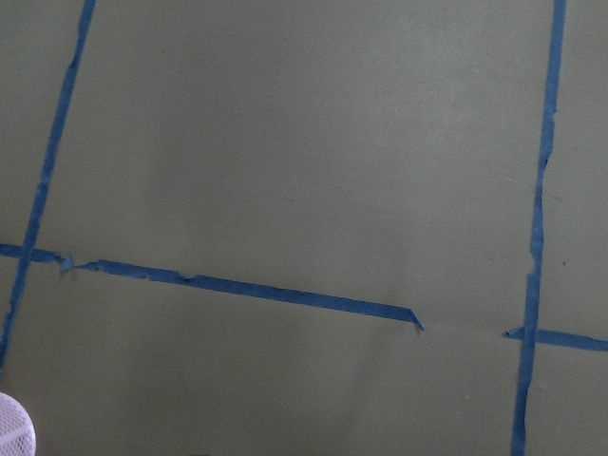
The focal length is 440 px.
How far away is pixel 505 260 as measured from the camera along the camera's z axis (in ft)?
1.127

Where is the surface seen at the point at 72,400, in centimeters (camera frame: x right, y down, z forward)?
(-17.9, 13.4, 33.7)

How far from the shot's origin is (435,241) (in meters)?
0.348

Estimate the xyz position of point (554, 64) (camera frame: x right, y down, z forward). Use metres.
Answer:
(0.209, -0.136, 0.367)

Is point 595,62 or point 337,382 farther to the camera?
point 595,62

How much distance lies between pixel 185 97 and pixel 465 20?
24.8 cm

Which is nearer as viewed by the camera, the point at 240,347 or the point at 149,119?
the point at 240,347

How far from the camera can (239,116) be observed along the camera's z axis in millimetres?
369

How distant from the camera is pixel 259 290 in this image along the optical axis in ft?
1.134

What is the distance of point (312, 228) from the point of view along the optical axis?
0.352 metres

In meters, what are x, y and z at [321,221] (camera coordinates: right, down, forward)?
(0.013, -0.004, 0.353)

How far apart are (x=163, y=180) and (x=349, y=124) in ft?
0.524

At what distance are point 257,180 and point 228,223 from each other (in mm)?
42

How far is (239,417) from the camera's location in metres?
0.331

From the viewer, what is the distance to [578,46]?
0.369 meters

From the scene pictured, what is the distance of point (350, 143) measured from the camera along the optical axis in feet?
1.189

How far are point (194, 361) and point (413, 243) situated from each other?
19.4 centimetres

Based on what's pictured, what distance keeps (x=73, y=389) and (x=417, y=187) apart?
0.312 meters

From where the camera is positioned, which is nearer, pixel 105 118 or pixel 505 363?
pixel 505 363

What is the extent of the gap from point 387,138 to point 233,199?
13.6 cm

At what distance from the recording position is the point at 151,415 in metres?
0.333
